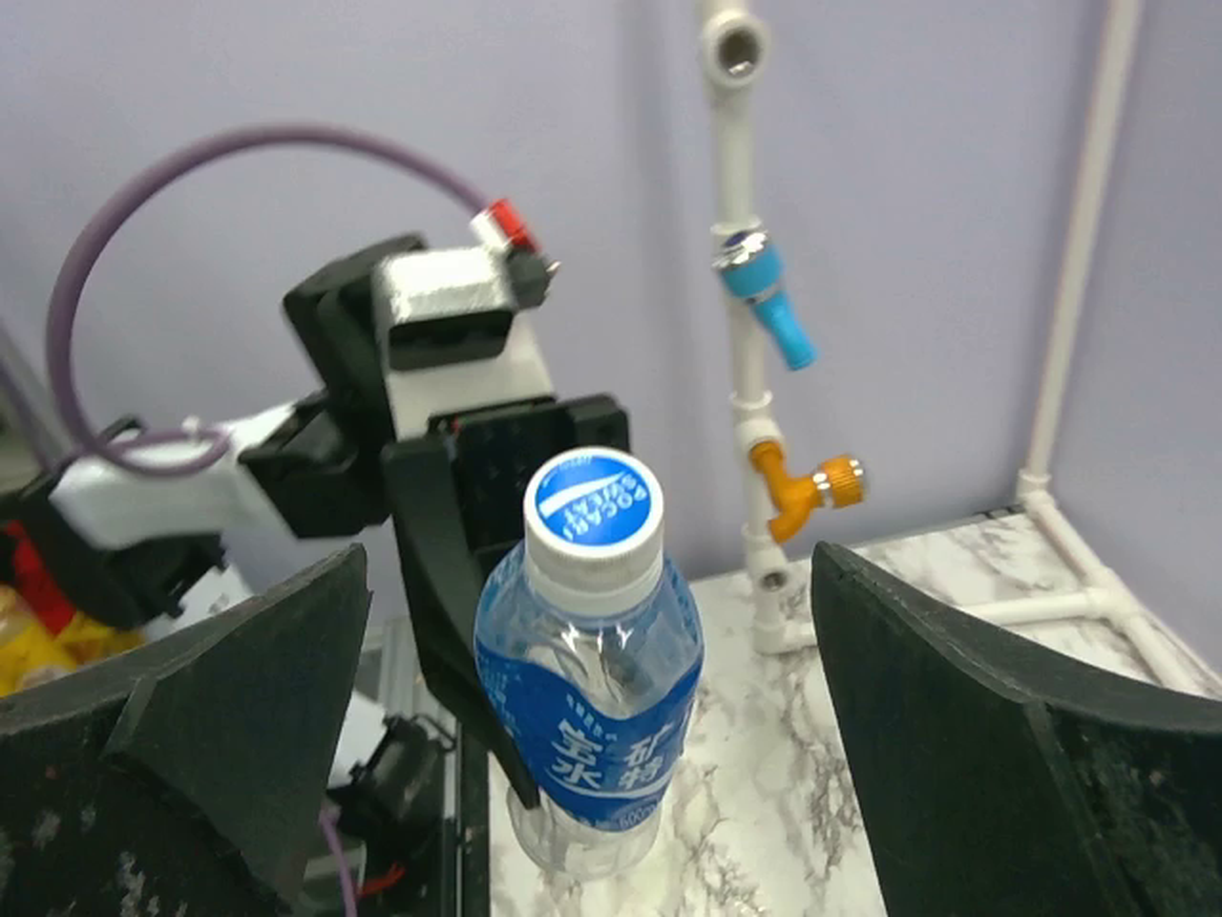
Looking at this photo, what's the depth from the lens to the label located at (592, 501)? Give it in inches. 6.2 inches
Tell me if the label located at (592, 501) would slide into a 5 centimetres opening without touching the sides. yep
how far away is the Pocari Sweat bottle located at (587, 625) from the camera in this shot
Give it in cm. 16.8 centimetres
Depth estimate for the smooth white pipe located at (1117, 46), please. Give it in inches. 25.5 inches
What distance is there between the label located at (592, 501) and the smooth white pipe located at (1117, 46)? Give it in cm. 76.1 centimetres
